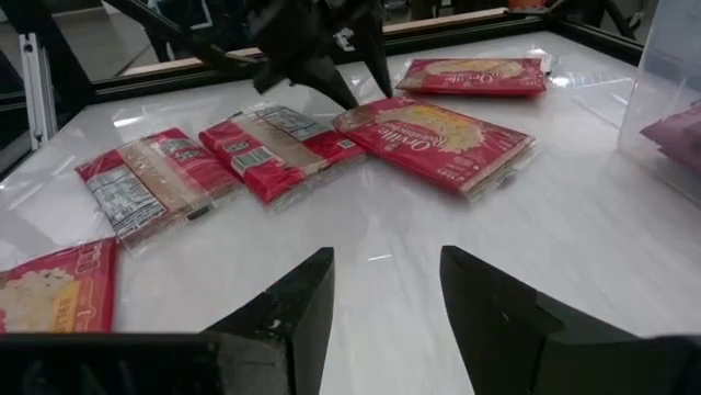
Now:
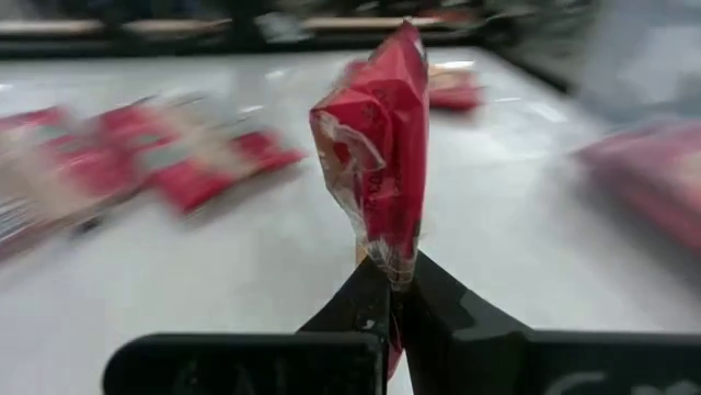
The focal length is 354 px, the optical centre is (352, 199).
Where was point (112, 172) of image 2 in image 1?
[213, 174]
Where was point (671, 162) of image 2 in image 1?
out of view
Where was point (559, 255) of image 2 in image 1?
[618, 234]
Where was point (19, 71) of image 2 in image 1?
[151, 102]
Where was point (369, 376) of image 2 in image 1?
on the gripper
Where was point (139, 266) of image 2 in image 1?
[233, 243]
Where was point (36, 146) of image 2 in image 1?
[163, 157]
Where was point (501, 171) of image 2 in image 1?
[562, 155]
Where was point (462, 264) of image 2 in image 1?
[509, 243]
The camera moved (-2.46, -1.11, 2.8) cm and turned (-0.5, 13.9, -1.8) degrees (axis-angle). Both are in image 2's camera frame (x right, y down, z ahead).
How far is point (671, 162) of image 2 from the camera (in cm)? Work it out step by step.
Match in image 1: out of view, so can't triangulate
Estimated depth ≈ 21.9 cm
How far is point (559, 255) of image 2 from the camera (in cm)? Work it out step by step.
Match in image 1: (618, 234)
Lens distortion: small
With the camera's turn undone = (618, 234) rotated by (0.5, -13.9, 1.8) degrees = (501, 232)
Shift in x = 501 − 559 = -58 px
Pixels from centre = 501 − 352 = 149 px
Depth = (focal length × move right − pixels from centre × move ahead) / shift = (354 × (-2.46) − 149 × 2.8) / (-58) = (-870.84 − 417.2) / (-58) = -1288.04 / (-58) = 22.2 cm
